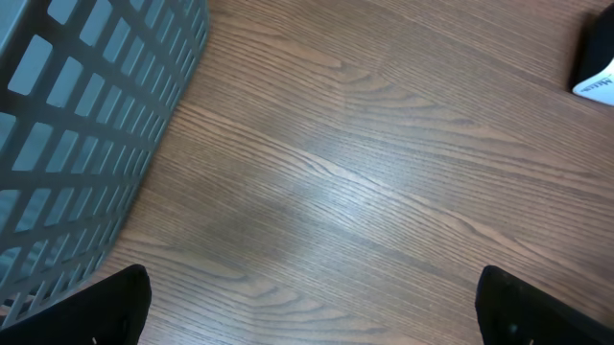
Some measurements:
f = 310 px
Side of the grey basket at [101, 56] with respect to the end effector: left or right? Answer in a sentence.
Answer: With respect to the fingers, the grey basket at [101, 56] is located on the left.
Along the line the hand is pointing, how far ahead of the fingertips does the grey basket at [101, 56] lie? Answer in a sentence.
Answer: Depth-wise, along the approach, the grey basket at [101, 56] lies in front of the fingers by 4.6 inches.
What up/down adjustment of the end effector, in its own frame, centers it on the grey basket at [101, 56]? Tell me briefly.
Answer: You'd move 2.2 inches up.
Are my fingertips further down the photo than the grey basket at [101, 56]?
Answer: Yes.
